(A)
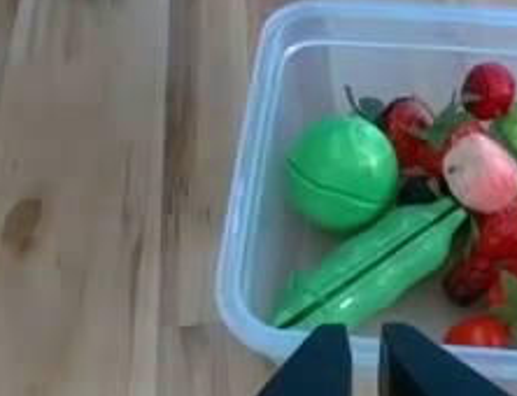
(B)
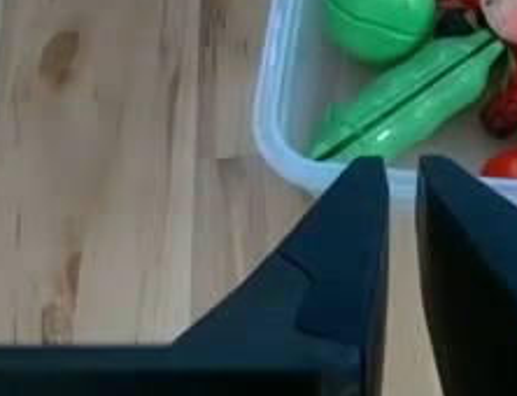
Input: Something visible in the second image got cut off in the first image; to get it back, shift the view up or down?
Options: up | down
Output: down
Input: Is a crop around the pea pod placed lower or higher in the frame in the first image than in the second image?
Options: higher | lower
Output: lower
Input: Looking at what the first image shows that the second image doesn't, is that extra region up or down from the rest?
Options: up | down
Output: up
